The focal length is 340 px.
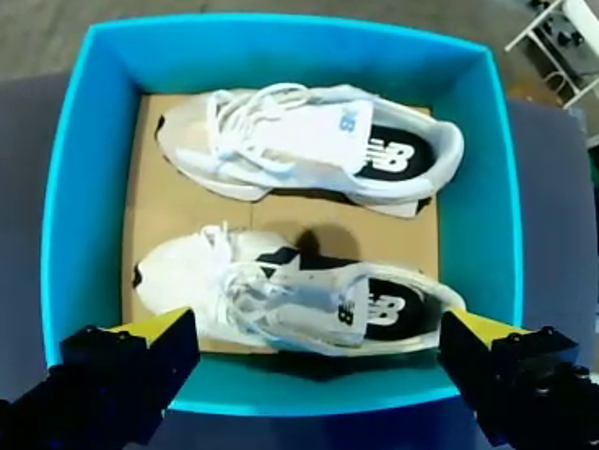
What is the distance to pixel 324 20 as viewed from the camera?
9.59 inches

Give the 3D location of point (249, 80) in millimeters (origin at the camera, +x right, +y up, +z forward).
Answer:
(-54, 151, 339)

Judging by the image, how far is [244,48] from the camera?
0.277 m

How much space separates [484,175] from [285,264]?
0.197 metres

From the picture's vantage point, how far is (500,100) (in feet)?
0.821

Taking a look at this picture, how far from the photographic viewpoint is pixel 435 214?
14.78 inches

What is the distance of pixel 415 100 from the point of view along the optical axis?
0.370 metres

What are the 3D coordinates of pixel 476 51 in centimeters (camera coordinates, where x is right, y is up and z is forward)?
(16.3, 15.8, 25.8)

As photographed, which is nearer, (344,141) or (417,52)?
(344,141)

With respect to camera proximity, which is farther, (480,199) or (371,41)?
(480,199)

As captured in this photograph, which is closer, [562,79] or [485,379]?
[485,379]

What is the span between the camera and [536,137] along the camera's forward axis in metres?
0.410

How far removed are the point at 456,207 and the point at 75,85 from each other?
0.380 meters

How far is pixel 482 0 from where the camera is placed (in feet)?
4.453

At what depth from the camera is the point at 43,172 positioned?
346 millimetres

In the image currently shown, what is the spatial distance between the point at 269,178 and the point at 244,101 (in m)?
0.071

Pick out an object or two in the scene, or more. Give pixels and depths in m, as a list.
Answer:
- shoebox [85,198]: 0.261 m

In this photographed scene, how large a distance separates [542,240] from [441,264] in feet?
0.593
